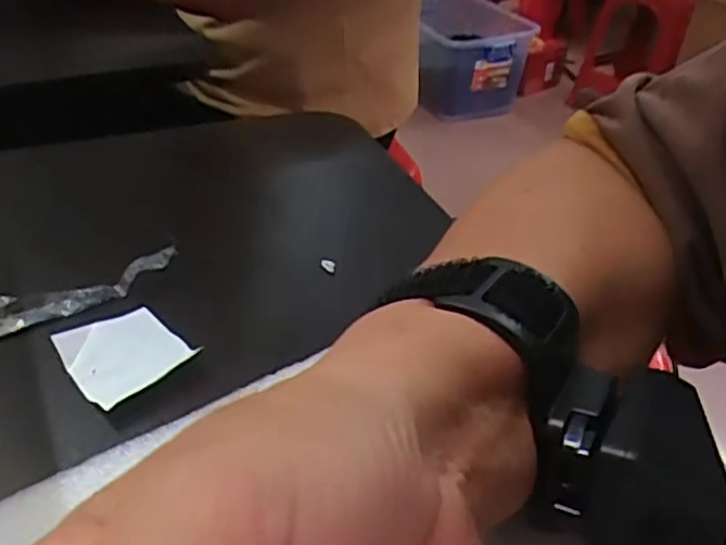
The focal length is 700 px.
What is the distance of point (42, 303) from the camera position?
0.956 ft

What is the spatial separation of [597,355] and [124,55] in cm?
62.2

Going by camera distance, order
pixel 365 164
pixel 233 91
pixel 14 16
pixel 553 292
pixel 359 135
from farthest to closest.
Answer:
pixel 233 91 > pixel 14 16 > pixel 359 135 > pixel 365 164 > pixel 553 292

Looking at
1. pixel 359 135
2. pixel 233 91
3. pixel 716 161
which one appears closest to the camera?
pixel 716 161

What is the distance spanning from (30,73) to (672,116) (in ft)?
2.265

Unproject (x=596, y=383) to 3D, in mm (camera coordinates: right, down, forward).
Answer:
(62, 30, 189)

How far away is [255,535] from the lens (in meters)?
0.094

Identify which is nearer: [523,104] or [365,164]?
[365,164]

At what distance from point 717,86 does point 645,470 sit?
0.489 feet

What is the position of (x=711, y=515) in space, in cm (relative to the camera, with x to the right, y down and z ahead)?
(7.6, 5.3, 15.7)

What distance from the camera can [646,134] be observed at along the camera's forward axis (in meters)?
0.270

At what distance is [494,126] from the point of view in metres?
2.373

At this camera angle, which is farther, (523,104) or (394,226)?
(523,104)

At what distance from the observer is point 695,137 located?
0.249 metres

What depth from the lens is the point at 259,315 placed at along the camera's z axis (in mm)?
457

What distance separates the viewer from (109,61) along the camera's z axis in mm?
716

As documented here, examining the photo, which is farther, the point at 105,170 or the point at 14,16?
the point at 14,16

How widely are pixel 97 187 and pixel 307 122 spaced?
14.5 centimetres

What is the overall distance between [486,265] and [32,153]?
33.1 cm

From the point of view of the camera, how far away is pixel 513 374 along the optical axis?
17.6 centimetres

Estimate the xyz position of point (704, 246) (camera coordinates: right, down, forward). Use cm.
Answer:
(12.1, -0.9, 25.5)

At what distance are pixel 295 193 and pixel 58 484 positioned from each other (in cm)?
24.5

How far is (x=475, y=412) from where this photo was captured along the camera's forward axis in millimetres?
164
